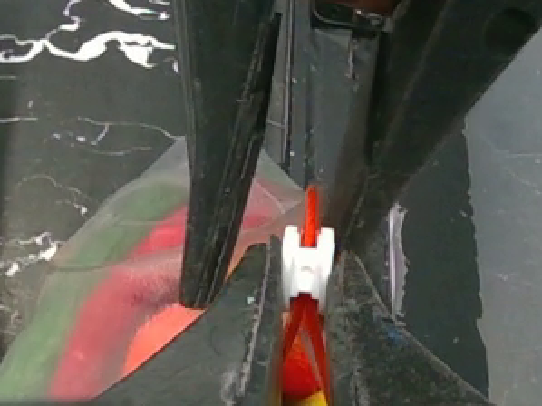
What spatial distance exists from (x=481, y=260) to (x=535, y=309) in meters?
0.04

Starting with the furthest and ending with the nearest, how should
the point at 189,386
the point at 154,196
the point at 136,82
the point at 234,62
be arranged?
the point at 136,82 > the point at 154,196 > the point at 234,62 > the point at 189,386

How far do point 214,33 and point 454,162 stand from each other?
391mm

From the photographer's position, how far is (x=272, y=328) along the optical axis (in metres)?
0.11

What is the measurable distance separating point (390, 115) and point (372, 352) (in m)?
0.05

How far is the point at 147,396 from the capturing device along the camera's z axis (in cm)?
8.4

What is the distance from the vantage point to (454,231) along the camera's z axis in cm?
47.3

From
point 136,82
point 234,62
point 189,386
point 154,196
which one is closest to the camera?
point 189,386

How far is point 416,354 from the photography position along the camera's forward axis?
0.10m

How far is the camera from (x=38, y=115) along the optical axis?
451 mm

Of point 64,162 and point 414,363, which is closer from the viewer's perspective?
point 414,363

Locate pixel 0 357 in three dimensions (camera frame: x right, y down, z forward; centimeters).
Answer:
(-13.0, 7.5, 39.0)

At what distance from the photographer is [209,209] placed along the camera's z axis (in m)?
0.15

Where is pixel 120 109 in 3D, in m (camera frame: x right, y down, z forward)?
(-0.087, -0.055, 0.464)

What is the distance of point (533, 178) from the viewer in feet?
1.66

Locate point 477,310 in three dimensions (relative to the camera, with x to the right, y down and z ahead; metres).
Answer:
(0.121, 0.063, 0.454)

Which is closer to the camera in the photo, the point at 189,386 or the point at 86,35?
the point at 189,386

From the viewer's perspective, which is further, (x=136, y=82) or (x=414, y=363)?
(x=136, y=82)

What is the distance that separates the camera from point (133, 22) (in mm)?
494

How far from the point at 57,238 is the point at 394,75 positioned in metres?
0.32

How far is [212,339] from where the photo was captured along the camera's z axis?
10.2 cm

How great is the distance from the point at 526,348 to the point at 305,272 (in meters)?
0.35

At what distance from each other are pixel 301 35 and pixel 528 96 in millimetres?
165
